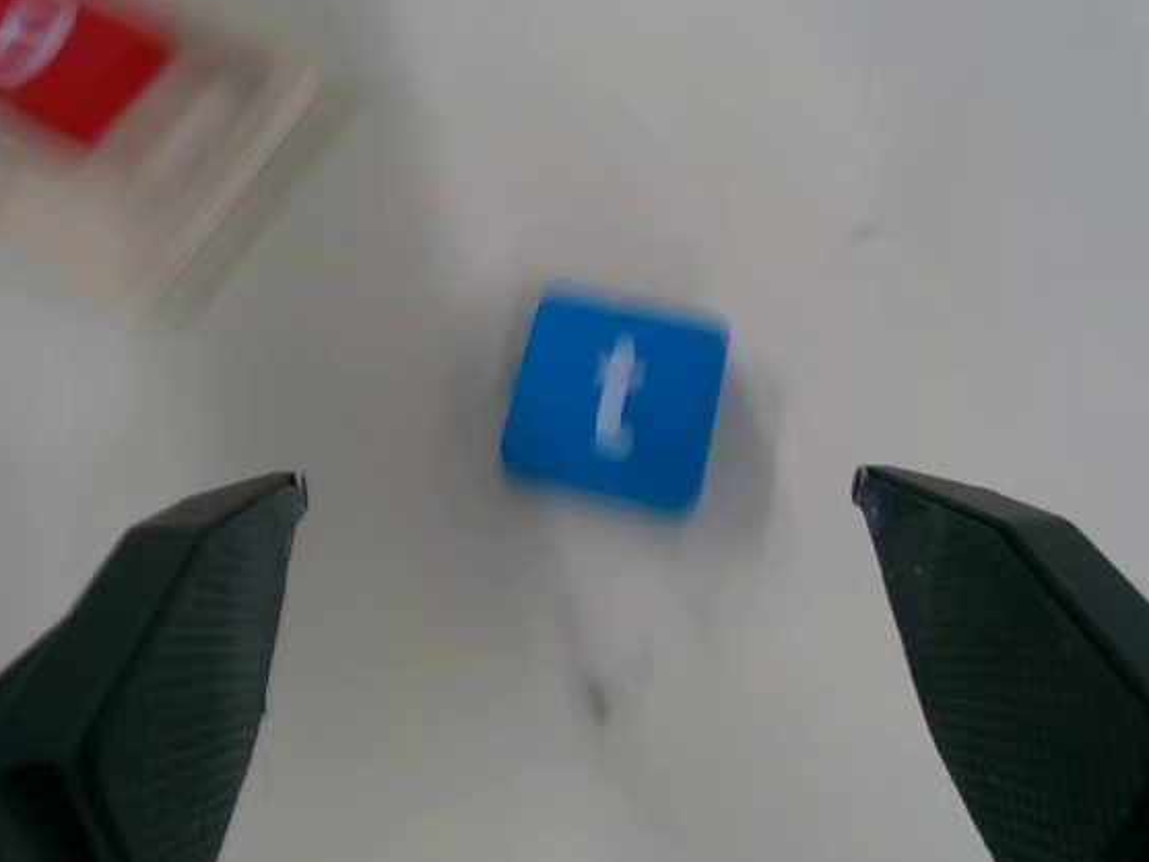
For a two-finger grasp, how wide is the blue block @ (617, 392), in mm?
34mm

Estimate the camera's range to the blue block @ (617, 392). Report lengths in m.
0.14m

